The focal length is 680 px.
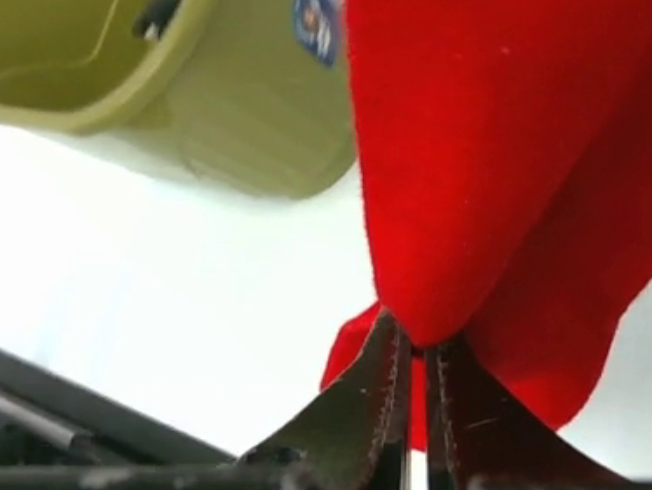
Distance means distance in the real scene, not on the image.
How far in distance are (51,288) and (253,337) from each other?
277 mm

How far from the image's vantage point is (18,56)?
55.3cm

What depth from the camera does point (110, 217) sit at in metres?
0.67

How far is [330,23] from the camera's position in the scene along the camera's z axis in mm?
405

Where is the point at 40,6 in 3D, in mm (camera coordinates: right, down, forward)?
(-214, -179, 565)

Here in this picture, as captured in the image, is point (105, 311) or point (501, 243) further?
point (105, 311)

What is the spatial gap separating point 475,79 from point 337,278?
1.288ft

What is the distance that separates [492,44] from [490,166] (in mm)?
17

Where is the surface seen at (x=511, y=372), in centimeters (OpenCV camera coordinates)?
(3.9, 2.7, 13.9)

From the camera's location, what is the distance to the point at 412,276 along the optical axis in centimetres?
10.6

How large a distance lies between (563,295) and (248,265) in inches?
16.32

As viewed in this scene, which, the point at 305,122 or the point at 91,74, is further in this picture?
the point at 91,74

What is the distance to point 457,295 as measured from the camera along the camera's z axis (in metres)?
0.11

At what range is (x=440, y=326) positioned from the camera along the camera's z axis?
0.11m

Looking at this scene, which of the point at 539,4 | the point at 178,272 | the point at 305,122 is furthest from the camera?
the point at 178,272

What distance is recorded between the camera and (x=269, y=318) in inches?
19.75

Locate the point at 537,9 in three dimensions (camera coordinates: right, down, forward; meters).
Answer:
(0.026, -0.029, 0.083)

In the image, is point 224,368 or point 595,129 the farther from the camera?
point 224,368

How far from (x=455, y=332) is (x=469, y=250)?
22mm

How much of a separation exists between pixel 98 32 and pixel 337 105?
273mm

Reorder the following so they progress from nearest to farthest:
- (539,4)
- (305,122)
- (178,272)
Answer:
(539,4) < (305,122) < (178,272)

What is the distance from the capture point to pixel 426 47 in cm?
8.5

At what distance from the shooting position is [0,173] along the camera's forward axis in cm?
83.1
